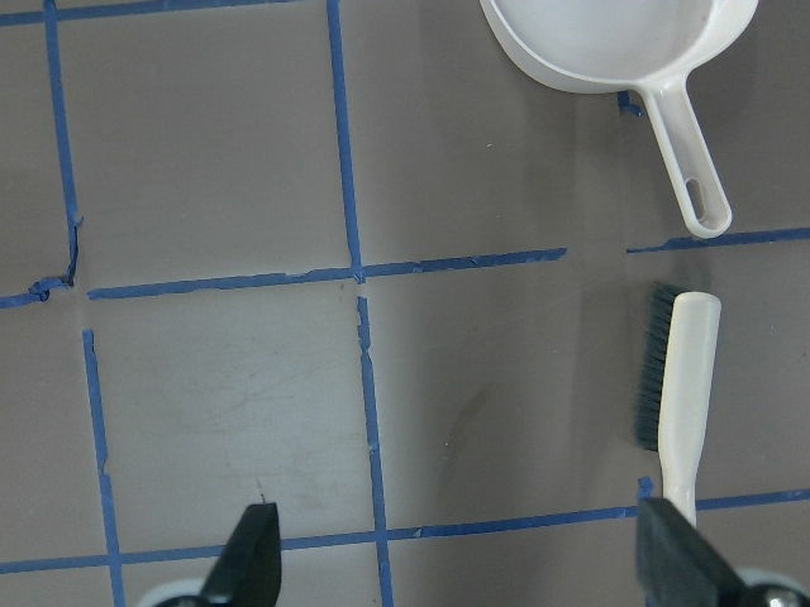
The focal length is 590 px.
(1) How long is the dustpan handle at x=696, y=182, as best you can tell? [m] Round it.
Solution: close to 0.13 m
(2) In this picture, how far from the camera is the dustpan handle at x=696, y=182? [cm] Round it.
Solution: Close to 44 cm.
